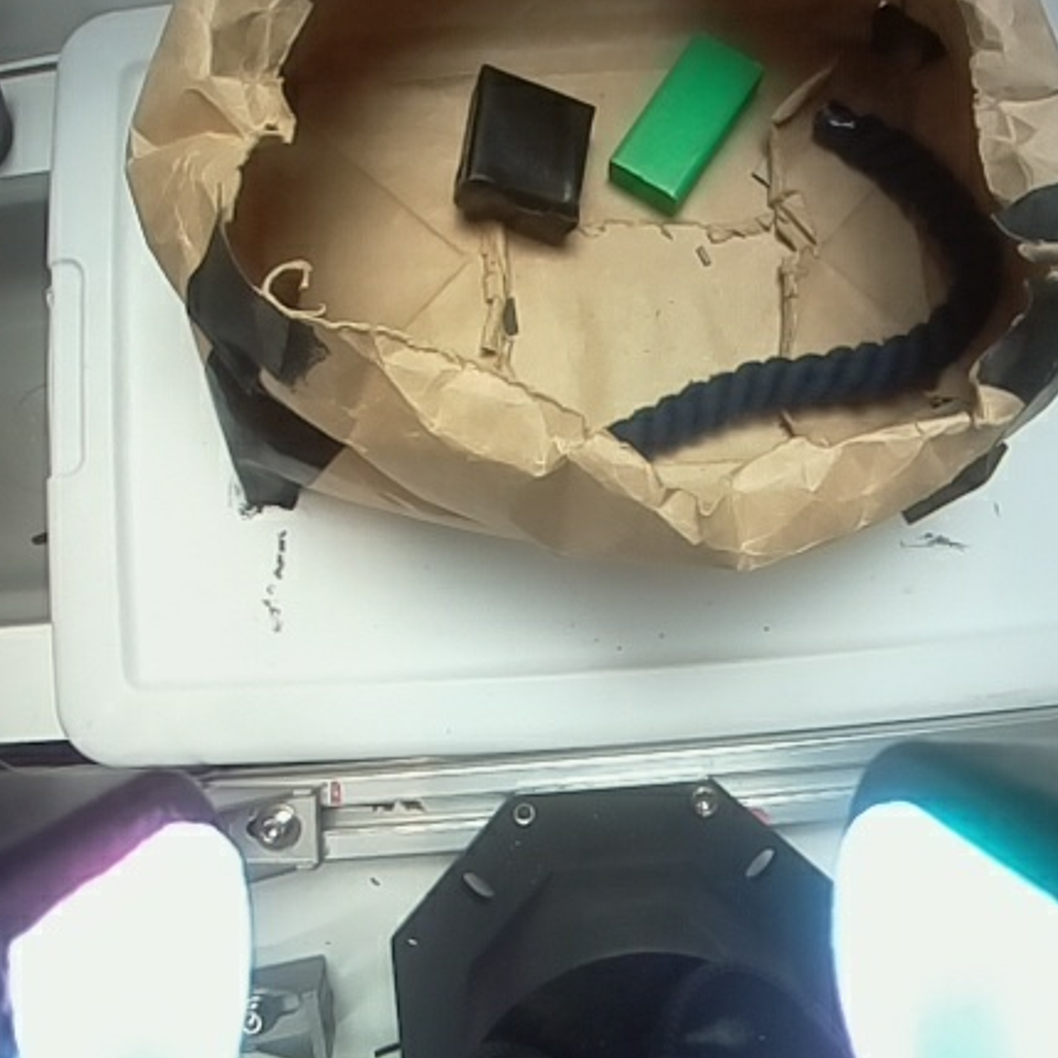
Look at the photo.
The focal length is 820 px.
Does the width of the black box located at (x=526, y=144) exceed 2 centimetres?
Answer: Yes.
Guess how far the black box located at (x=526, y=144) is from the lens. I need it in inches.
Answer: 10.9 inches.
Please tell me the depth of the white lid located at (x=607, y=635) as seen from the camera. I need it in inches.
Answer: 11.4 inches.
